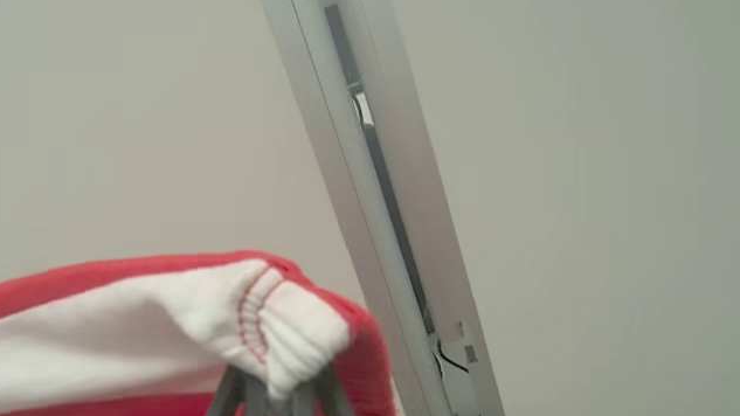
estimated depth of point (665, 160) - 34.6 centimeters
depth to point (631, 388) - 38.1 centimeters
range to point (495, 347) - 37.7 centimeters
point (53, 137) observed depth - 36.6 centimeters
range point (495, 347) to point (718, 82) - 18.3 centimeters
